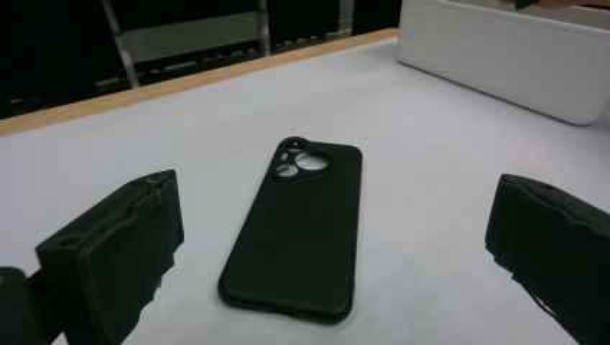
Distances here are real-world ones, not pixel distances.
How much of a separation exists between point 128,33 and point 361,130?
5.053 ft

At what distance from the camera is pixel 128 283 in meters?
0.066

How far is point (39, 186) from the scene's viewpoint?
25.5 cm

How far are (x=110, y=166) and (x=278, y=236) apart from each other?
179 mm

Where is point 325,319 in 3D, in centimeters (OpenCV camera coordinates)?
(1.1, 7.8, 16.6)

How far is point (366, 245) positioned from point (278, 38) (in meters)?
2.435

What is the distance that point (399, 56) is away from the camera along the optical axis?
47.0 cm

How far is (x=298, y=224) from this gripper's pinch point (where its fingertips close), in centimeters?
10.3

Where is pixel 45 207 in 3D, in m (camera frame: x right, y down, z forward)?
(-0.198, 0.026, 0.236)

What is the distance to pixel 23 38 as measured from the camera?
1.320m

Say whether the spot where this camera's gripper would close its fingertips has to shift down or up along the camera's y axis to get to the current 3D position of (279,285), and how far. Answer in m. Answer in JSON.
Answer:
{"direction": "down", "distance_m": 0.056}

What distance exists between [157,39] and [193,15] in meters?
0.237

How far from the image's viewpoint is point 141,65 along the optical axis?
166.5cm

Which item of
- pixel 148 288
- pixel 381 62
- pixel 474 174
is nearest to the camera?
pixel 148 288

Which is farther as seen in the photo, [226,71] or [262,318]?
[226,71]

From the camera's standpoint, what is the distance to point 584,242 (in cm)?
6.2

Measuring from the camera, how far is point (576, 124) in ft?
1.102

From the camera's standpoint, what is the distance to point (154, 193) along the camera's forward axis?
76 mm

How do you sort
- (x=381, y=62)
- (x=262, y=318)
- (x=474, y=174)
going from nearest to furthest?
(x=262, y=318)
(x=474, y=174)
(x=381, y=62)

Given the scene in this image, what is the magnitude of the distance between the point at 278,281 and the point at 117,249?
128 mm

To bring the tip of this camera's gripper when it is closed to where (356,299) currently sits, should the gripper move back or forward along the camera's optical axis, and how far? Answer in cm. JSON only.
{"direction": "forward", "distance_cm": 6.6}

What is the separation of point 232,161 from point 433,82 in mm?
299

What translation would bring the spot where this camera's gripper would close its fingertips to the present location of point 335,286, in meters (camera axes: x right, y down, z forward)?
(0.008, 0.057, 0.062)

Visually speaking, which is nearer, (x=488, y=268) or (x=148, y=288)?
(x=148, y=288)

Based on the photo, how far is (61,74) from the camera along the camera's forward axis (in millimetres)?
1419

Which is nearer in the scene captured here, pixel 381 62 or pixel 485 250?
pixel 485 250

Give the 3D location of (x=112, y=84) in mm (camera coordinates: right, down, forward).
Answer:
(-1085, -503, 1753)
